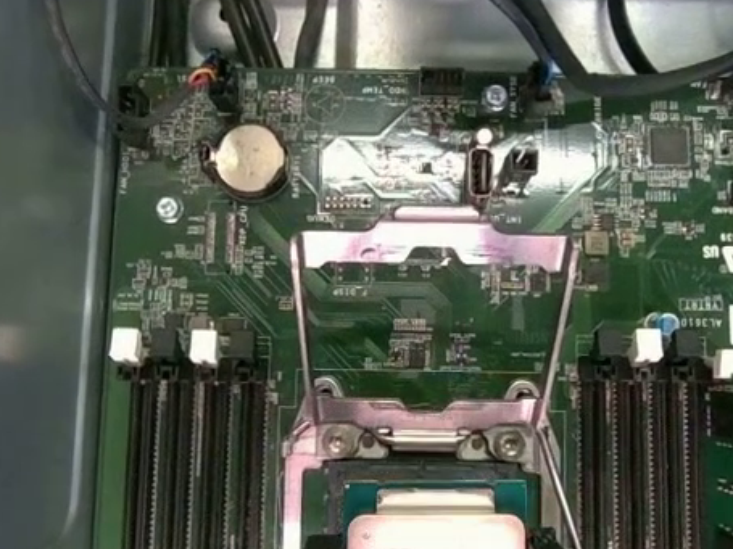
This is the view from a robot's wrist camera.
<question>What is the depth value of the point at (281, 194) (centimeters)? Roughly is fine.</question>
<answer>19 centimeters.</answer>
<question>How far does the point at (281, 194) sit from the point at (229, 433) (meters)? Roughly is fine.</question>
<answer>0.07 meters.</answer>
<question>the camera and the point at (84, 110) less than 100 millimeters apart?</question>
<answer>No.</answer>
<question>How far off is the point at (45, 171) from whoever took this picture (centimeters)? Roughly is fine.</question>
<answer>16 centimeters.</answer>
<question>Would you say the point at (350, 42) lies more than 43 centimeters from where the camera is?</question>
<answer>No.</answer>
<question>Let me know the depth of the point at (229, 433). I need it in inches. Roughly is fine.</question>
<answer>7 inches.</answer>
